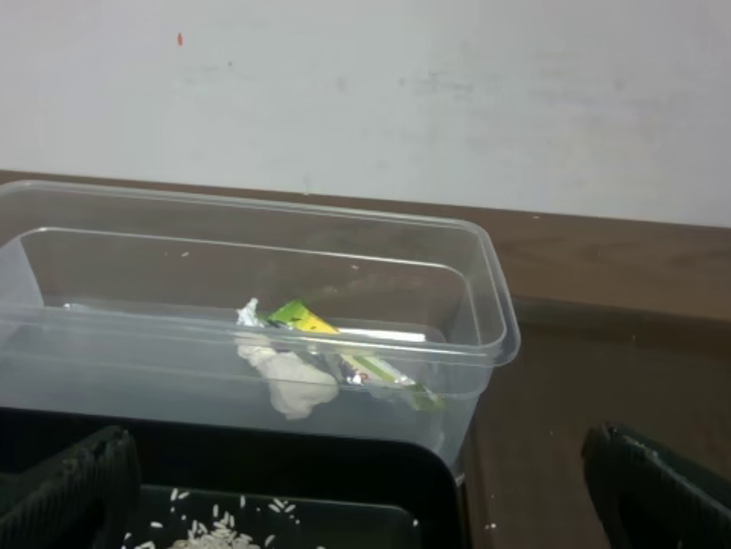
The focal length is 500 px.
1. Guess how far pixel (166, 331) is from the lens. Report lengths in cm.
Roughly 22.2 cm.
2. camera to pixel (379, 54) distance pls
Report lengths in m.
It's about 0.521 m away.
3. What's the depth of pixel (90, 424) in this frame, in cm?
The camera is 24.7 cm from pixel (90, 424).
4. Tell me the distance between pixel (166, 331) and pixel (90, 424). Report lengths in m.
Estimated: 0.075 m.
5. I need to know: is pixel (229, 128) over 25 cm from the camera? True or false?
true
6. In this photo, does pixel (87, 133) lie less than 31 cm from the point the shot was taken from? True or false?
false
